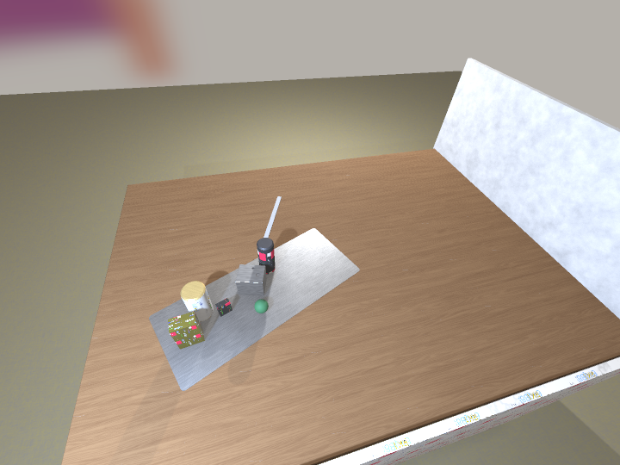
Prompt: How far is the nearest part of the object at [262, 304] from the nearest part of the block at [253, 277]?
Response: About 1 inch.

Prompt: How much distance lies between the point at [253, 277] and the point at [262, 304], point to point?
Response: About 3 inches.

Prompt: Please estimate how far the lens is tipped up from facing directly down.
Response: About 44°.

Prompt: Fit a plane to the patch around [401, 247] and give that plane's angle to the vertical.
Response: About 90°.

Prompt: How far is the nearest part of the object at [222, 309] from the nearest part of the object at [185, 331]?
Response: About 2 inches.

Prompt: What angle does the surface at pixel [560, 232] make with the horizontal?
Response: About 90°.

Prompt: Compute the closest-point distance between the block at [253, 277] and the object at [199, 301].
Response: About 3 inches.

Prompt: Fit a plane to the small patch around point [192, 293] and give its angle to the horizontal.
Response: About 0°.

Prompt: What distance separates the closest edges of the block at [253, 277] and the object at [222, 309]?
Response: About 2 inches.

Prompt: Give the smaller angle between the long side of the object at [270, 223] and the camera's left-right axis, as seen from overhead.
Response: About 82°.

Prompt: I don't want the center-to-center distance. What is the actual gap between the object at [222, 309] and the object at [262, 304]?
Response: About 3 inches.

